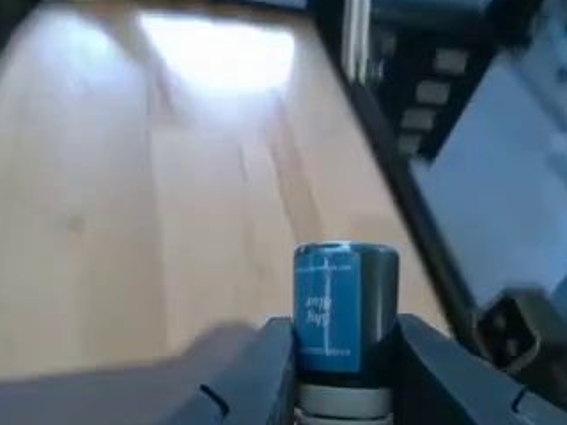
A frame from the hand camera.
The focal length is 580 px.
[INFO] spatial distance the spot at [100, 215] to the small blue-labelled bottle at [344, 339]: 315 mm
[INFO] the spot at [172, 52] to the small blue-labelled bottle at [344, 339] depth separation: 450 mm
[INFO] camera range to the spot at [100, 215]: 382 mm
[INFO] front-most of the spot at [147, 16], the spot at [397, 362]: The spot at [397, 362]
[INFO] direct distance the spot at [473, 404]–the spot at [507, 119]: 2699 mm
